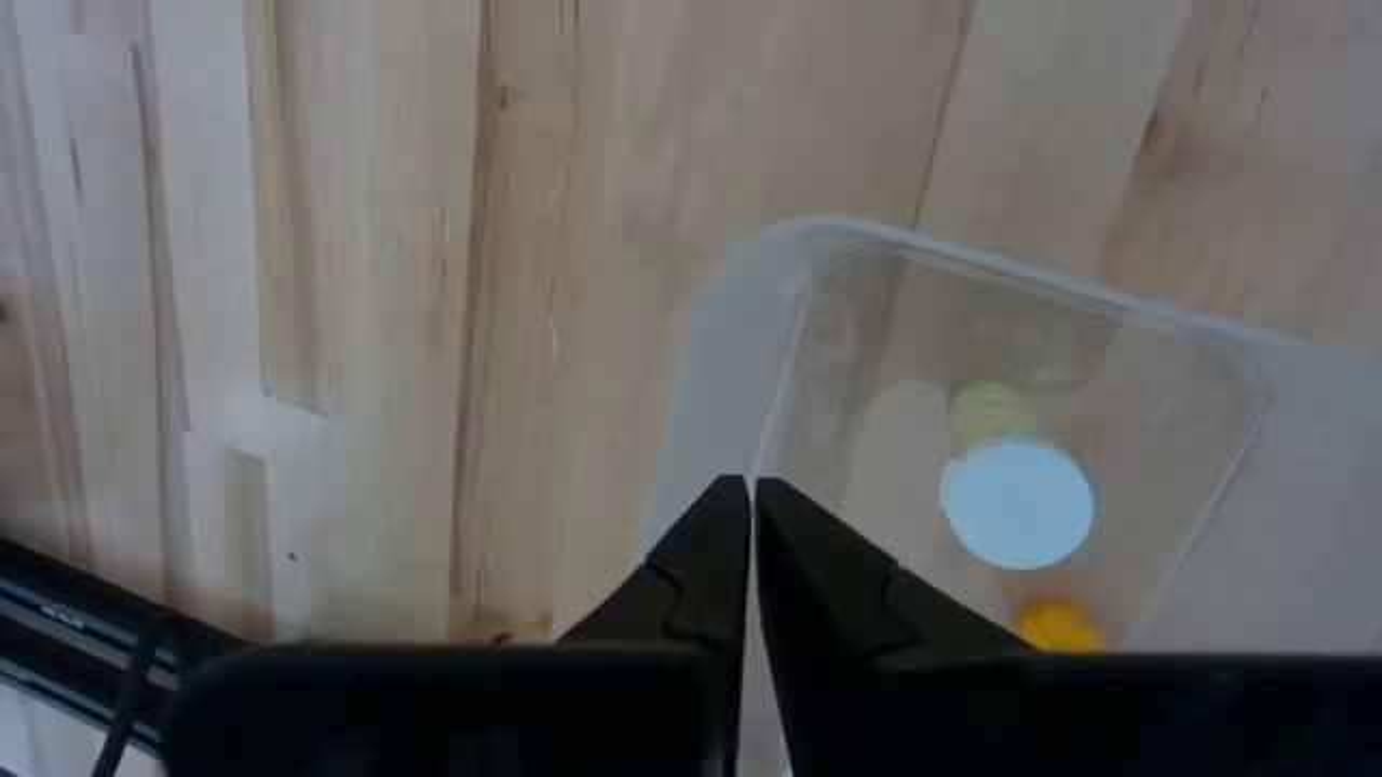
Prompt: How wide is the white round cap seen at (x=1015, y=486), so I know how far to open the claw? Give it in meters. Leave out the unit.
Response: 0.027

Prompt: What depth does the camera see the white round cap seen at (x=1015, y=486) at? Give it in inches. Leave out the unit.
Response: 5.4

